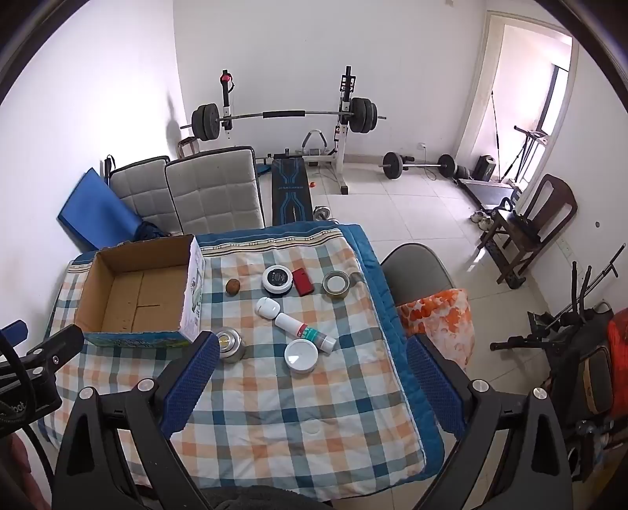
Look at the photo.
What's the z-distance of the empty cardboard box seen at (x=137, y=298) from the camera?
That's 55.1 centimetres.
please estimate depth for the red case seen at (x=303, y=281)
It's roughly 64.7 centimetres from the lens.
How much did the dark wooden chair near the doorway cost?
The photo can't show what the chair cost.
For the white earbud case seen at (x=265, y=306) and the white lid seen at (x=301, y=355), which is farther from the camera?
The white earbud case is more distant.
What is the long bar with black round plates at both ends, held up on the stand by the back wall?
A barbell
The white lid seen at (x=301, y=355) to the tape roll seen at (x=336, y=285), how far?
It comes to 21.4 centimetres.
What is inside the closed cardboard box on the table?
The box is open, and looks empty.
